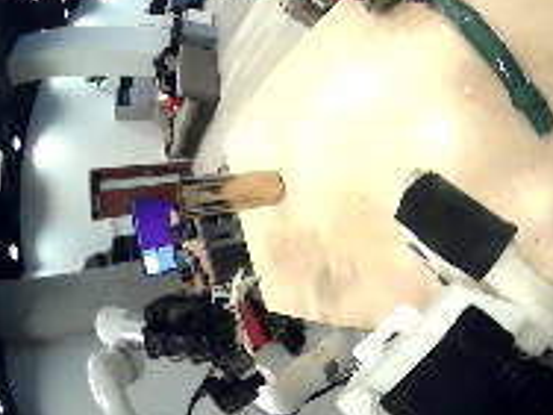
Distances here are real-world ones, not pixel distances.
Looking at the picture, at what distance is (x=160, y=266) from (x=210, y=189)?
6.860 feet

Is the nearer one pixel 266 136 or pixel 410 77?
pixel 410 77

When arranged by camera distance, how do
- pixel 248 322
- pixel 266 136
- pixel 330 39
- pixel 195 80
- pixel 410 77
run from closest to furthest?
pixel 410 77 → pixel 330 39 → pixel 266 136 → pixel 248 322 → pixel 195 80

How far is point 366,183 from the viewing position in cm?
42.0

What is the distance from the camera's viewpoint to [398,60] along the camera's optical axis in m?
0.31

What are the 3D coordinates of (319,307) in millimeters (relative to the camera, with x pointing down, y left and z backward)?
(294, -112, -621)

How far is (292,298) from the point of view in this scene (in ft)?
2.39

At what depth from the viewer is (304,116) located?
21.48 inches

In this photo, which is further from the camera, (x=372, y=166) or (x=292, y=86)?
(x=292, y=86)

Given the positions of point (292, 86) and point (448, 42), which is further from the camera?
point (292, 86)

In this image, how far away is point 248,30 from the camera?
84.82 inches

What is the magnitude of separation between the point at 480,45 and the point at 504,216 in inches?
10.04

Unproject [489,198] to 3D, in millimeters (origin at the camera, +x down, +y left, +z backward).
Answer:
(-6, -307, -230)

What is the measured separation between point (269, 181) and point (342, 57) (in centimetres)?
37.4

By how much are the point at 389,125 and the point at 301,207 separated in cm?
32.6

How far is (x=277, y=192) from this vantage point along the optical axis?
2.120ft

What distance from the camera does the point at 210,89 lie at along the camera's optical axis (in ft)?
9.14

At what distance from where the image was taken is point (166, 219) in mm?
2055

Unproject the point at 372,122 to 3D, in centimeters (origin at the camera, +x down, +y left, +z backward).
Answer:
(-16.6, -18.0, -38.5)

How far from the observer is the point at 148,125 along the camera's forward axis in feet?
13.96

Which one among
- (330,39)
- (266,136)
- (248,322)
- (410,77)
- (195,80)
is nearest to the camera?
(410,77)

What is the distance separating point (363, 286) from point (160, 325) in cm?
40.6

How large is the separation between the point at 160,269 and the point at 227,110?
1969 mm
